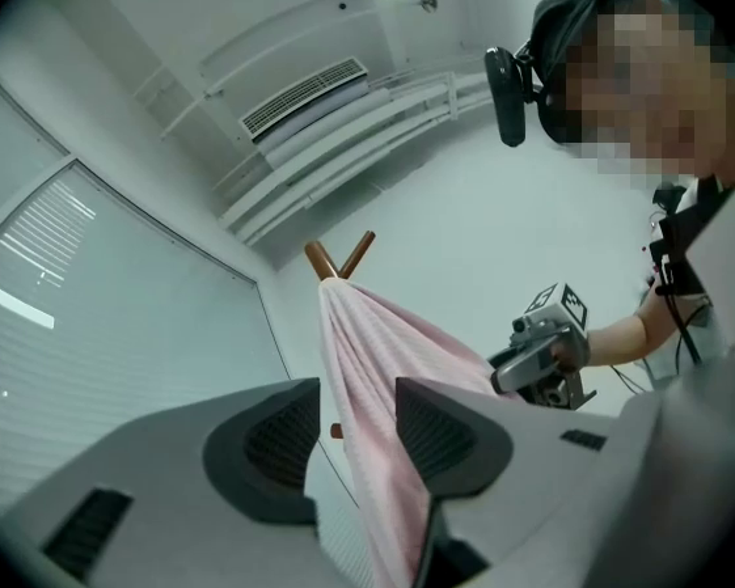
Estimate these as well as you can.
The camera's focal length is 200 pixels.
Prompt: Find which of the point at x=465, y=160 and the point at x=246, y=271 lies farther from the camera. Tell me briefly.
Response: Looks like the point at x=465, y=160.

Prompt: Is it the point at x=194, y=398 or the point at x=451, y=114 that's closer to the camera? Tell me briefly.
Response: the point at x=194, y=398

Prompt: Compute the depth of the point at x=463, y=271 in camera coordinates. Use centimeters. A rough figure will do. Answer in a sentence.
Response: I'd estimate 107 cm.

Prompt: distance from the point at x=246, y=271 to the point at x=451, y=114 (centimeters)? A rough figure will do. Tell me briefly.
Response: Close to 205 cm.

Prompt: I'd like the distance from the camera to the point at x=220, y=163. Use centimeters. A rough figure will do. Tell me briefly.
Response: 116 cm.

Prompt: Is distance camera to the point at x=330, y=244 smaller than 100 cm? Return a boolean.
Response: false

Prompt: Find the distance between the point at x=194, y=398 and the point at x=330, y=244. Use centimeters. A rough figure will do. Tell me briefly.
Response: Roughly 123 cm in a straight line.

